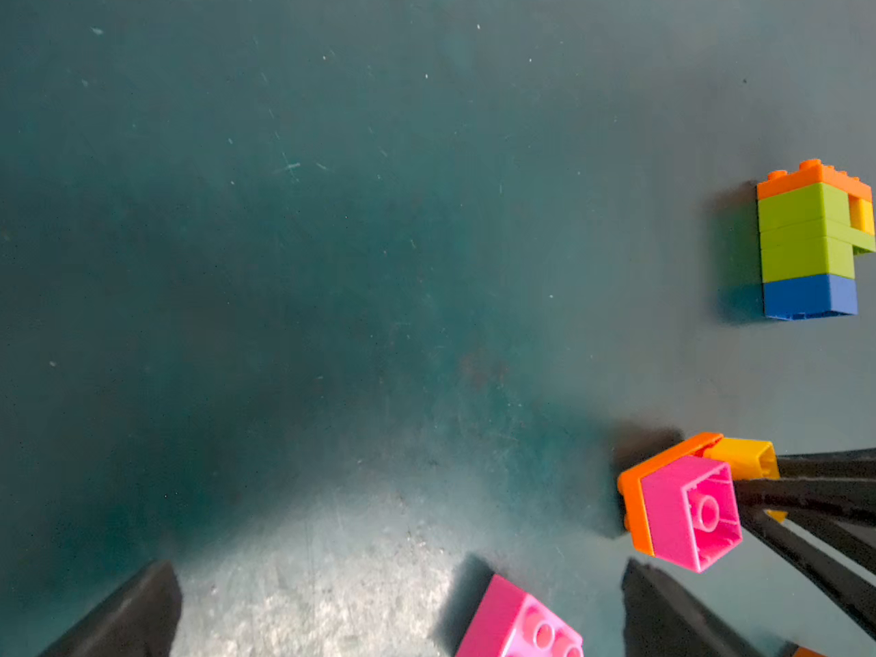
Is the loose magenta brick at (x=518, y=652) positioned less than 3 centimeters from the arm's fingertips? Write 1 for yes and 0 for no.
Answer:
0
